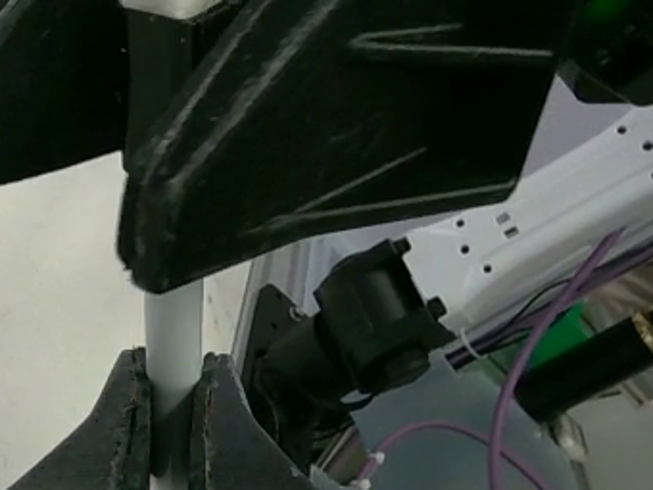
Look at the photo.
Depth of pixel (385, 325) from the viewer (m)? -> Depth: 0.489 m.
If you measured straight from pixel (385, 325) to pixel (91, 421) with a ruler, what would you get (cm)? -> 39.9 cm
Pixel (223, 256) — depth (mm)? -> Its depth is about 87 mm.
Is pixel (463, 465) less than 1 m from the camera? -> Yes
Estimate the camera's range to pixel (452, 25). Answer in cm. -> 11.7 cm, roughly.
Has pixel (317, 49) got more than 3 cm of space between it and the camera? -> Yes
